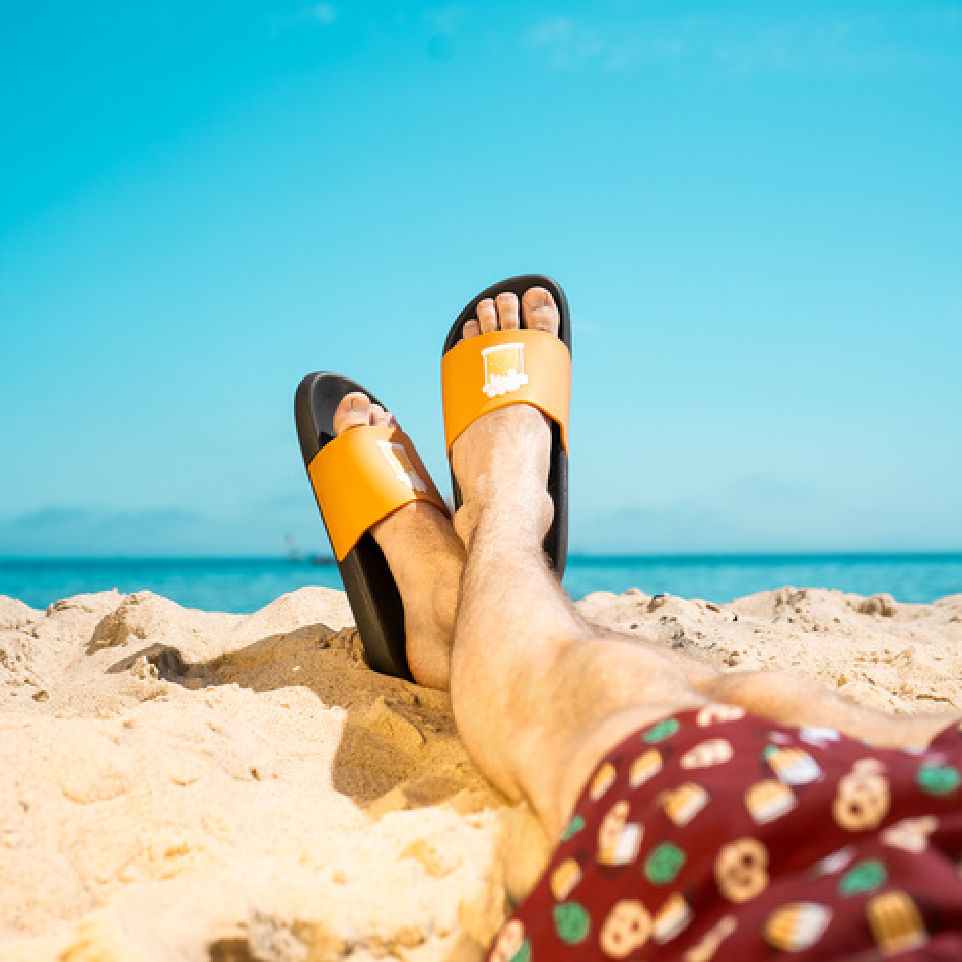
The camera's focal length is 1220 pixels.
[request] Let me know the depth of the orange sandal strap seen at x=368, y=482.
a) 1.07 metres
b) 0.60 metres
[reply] a) 1.07 metres
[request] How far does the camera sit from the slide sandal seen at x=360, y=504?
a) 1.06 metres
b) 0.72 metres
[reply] a) 1.06 metres
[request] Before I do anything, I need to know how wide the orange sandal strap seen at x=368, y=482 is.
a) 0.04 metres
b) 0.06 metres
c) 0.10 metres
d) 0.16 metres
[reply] c) 0.10 metres
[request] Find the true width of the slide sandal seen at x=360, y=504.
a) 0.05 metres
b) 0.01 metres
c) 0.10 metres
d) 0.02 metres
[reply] c) 0.10 metres
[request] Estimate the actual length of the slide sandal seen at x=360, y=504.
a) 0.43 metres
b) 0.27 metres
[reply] b) 0.27 metres
